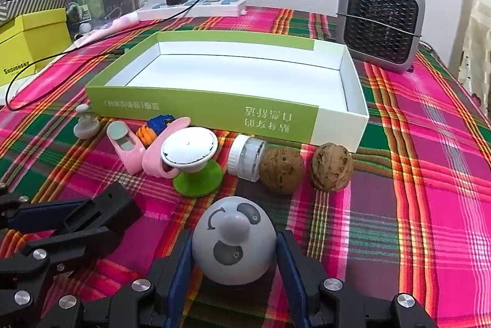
The estimated width of the small jar is 19 mm.
Going straight from the small jar at column 247, row 151 to the pink holder at column 154, row 165 covers 59 mm.
The depth of the green-and-white box at column 286, row 87 is 236 mm.
The pink holder at column 154, row 165 appears at a camera distance of 153 mm.
